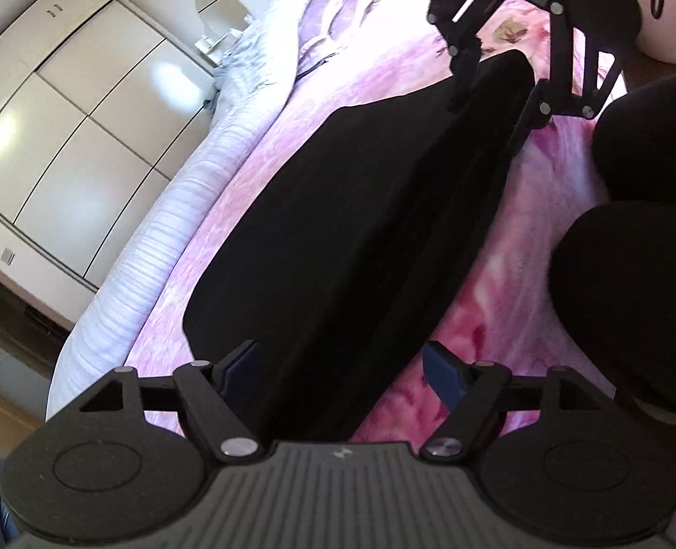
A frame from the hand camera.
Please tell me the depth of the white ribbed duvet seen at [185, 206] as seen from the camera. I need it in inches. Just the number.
30.2

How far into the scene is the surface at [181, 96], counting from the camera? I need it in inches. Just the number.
62.8

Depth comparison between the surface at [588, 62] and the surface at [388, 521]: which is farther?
surface at [588, 62]

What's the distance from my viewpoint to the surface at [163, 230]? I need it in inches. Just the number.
29.3

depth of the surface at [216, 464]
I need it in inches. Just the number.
2.3

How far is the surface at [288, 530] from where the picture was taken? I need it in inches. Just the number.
1.7

